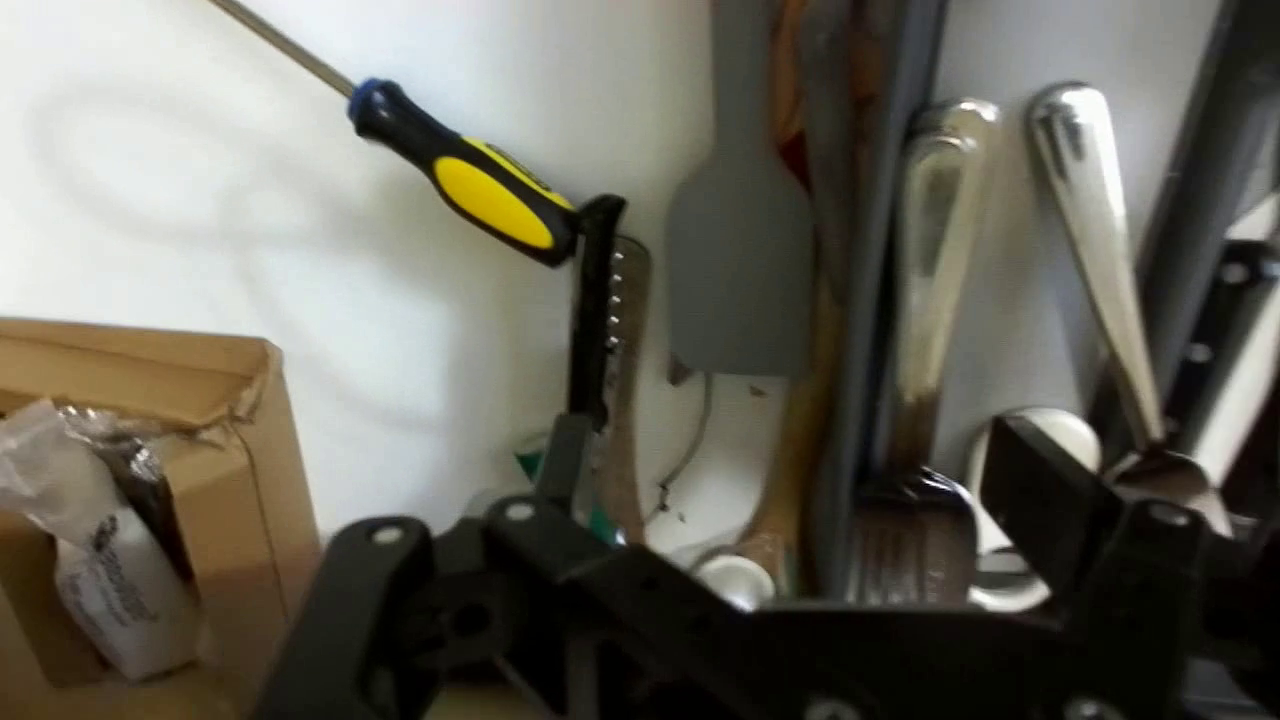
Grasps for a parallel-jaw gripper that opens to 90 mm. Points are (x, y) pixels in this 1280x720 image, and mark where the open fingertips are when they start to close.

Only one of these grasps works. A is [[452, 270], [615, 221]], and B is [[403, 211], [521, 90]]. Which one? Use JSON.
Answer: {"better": "B", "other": "slips"}

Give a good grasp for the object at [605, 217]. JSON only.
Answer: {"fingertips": [[503, 294], [577, 123]]}

